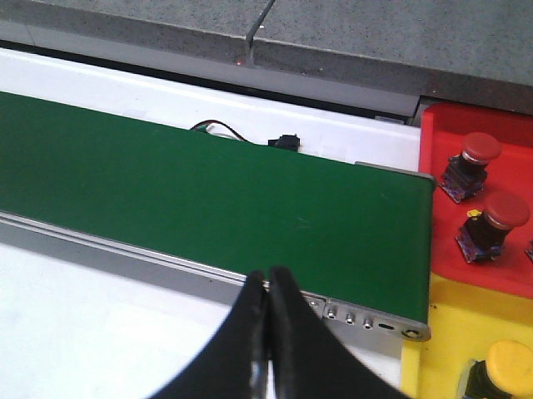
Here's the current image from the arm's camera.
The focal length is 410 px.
<question>Work out how far left or right the yellow tray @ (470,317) is from the claw. Reply in plain English.</question>
<answer>Best guess: 7.3 in to the right.</answer>
<question>How far from the camera would you say the red button @ (480,145) is? Reply in plain English.</question>
<answer>16.3 in, roughly.</answer>
<question>Must the end effector translate rightward to align with the red button @ (480,145)? Return a boolean.</question>
<answer>True</answer>
<question>Estimate the camera's range to the yellow tray. Reply in plain English.</question>
<answer>14.9 in.</answer>
